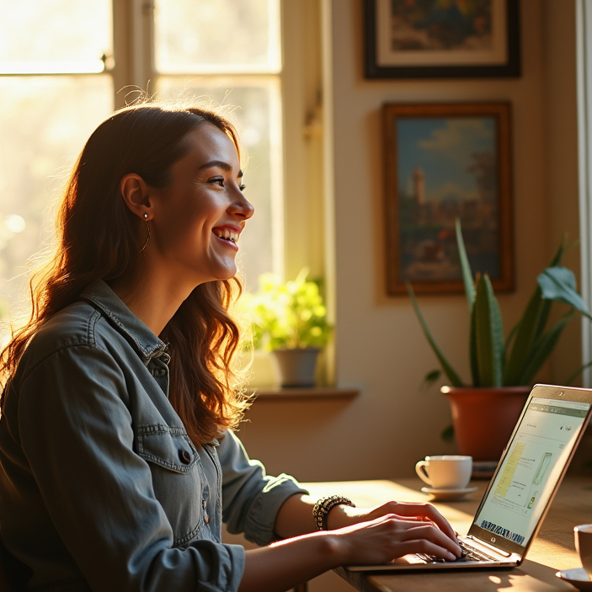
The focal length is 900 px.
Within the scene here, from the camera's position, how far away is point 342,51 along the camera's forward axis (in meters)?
2.95

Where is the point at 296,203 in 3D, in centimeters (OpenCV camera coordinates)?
(0, -33, 321)

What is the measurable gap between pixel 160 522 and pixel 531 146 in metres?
2.25

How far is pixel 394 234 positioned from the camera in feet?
9.60

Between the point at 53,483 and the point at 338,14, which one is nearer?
the point at 53,483

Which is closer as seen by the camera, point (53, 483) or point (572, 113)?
point (53, 483)

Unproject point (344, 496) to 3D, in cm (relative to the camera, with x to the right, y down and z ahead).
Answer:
(10, 40, 179)

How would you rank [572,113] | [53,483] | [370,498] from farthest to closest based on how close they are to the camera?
[572,113] → [370,498] → [53,483]

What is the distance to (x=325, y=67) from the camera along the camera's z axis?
3.07 m

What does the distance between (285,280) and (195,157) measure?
1745mm

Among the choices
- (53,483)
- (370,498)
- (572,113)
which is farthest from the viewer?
(572,113)

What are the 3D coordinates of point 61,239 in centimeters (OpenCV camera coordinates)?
(-39, -9, 149)

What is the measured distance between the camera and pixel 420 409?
2.96 m

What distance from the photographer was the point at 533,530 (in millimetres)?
1231

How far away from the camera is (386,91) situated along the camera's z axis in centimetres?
296

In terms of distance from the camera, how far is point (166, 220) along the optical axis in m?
1.46

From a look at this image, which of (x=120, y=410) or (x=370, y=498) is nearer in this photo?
(x=120, y=410)

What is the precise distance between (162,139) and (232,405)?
0.51 m

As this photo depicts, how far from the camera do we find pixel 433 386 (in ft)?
9.72

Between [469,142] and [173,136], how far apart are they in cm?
170

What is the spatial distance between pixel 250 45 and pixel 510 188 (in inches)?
41.8

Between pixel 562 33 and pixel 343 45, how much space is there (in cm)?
69

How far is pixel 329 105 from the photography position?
117 inches
